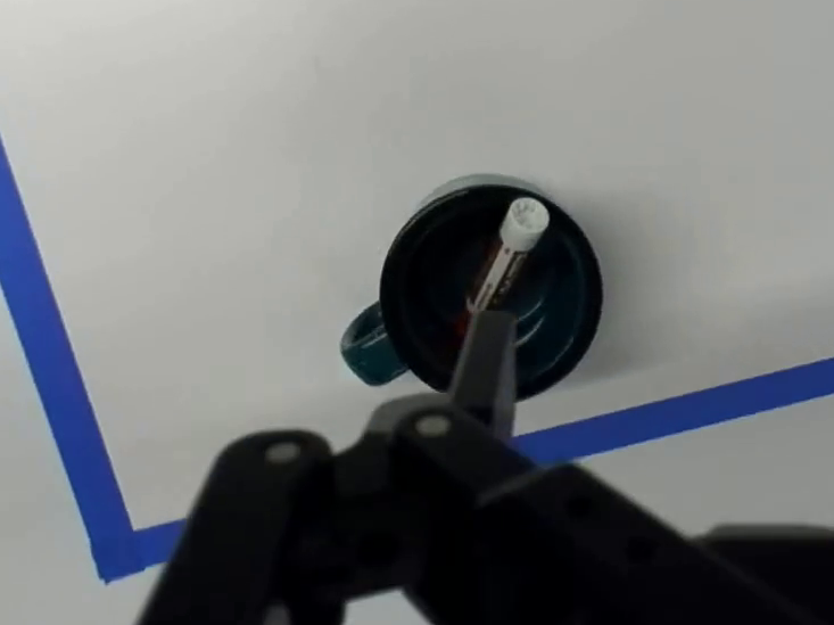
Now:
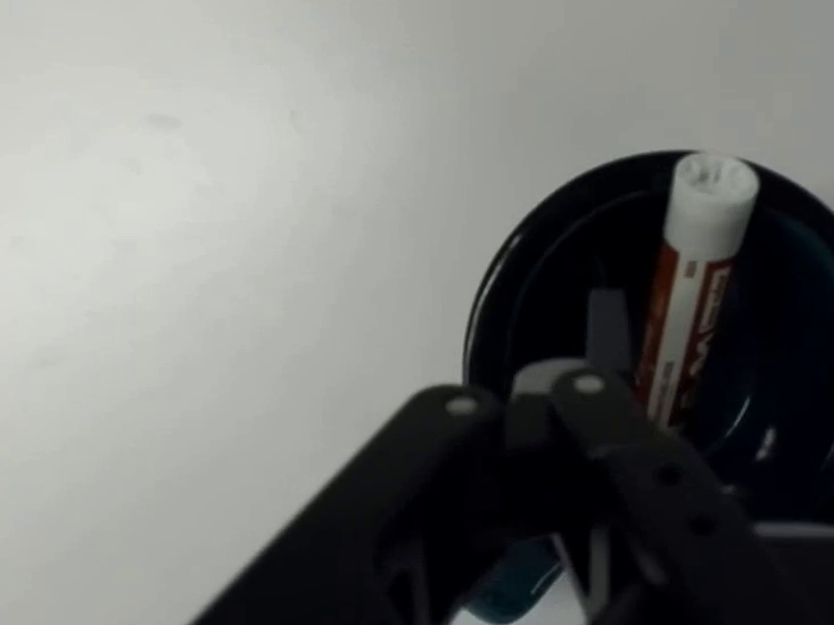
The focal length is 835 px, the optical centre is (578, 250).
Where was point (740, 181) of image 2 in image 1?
[540, 220]
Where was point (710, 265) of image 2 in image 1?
[517, 252]
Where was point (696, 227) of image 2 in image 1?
[514, 237]
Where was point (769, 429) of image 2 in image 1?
[542, 318]
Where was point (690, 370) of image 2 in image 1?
[500, 290]
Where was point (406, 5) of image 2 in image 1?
[403, 11]
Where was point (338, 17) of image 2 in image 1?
[358, 7]
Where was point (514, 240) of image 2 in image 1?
[425, 210]
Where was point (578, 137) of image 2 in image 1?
[487, 123]
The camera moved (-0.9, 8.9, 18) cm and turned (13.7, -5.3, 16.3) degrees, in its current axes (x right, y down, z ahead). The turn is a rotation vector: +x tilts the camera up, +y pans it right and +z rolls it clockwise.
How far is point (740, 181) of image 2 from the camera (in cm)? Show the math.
Same point in image 1: (540, 220)
Lens distortion: small
Corrected for the turn = (540, 220) rotated by (-13.7, 5.3, -16.3) degrees = (638, 421)
Disparity in y = 421 − 181 = 240 px
Pixels from centre = 421 − 250 = 171 px
Depth = (focal length × move down − pixels from centre × move ahead) / disparity = (835 × 8.9 − 171 × 18) / 240 = (7431.5 − 3078) / 240 = 4353.5 / 240 = 18.1 cm
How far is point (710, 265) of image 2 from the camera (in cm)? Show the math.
Same point in image 1: (517, 252)
Lens distortion: small
Corrected for the turn = (517, 252) rotated by (-13.7, 5.3, -16.3) degrees = (625, 459)
Disparity in y = 459 − 265 = 194 px
Pixels from centre = 459 − 250 = 209 px
Depth = (focal length × move down − pixels from centre × move ahead) / disparity = (835 × 8.9 − 209 × 18) / 194 = (7431.5 − 3762) / 194 = 3669.5 / 194 = 18.9 cm
